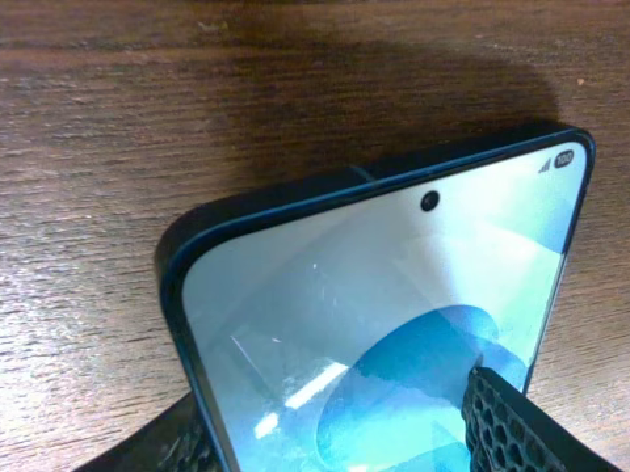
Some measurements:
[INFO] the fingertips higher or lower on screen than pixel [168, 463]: higher
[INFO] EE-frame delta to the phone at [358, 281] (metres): left by 0.000, up by 0.033 and back by 0.008
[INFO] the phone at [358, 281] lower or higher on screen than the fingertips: higher
